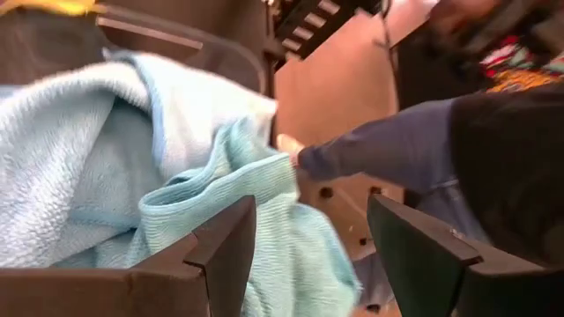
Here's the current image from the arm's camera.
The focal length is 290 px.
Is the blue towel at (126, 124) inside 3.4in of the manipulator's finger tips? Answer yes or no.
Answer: no
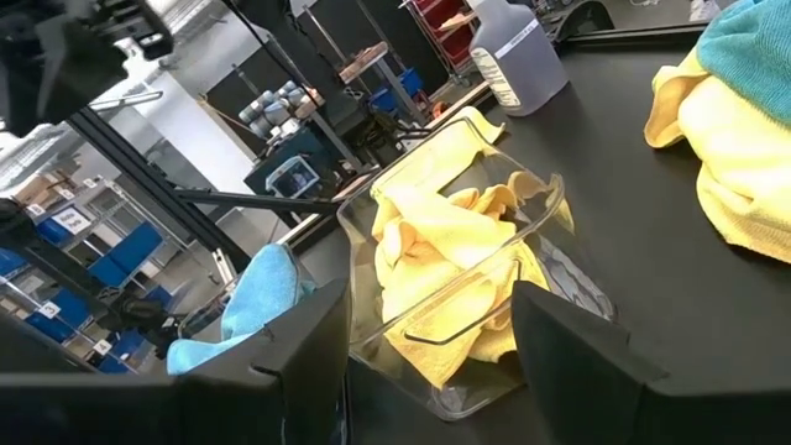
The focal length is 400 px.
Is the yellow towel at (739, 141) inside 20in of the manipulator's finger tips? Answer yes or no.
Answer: yes
